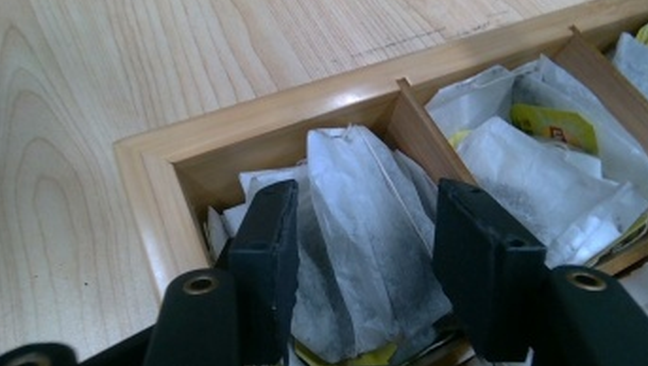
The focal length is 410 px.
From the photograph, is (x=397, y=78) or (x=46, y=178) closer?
(x=397, y=78)

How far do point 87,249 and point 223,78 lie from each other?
10.2cm

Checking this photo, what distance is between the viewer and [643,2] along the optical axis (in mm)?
149

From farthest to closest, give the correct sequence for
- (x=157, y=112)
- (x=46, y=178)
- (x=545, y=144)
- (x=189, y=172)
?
1. (x=157, y=112)
2. (x=46, y=178)
3. (x=545, y=144)
4. (x=189, y=172)

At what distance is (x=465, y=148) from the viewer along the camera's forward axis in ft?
0.430

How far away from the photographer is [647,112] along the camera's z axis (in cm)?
12.2

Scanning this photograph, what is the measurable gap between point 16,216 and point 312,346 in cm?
14.2

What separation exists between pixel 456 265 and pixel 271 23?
19.3 centimetres

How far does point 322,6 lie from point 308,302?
19.3cm

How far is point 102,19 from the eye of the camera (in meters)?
0.221

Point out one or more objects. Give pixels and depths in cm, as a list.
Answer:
- wooden box (153, 170): 10.0 cm
- tea bag (361, 231): 10.3 cm

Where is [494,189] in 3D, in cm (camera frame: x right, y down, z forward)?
(5.2, 0.2, 12.4)

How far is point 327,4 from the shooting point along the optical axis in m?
0.242

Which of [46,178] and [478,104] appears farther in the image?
[46,178]

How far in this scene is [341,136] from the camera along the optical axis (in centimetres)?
11.8

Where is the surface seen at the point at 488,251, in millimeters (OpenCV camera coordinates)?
(27, 11, 67)

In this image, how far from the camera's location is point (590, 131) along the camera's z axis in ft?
0.402

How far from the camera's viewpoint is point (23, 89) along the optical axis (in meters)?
0.196
